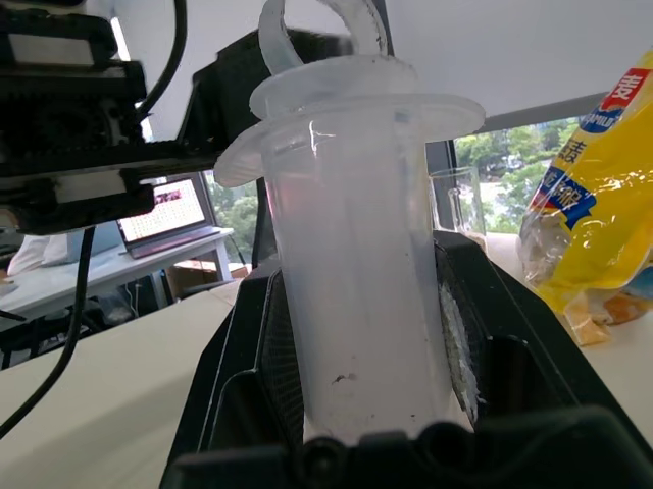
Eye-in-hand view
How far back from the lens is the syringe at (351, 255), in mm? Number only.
75
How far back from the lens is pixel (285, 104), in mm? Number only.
81
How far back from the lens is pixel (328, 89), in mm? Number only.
77
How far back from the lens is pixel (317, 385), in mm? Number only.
81
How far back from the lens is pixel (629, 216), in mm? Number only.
241
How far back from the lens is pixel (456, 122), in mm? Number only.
88
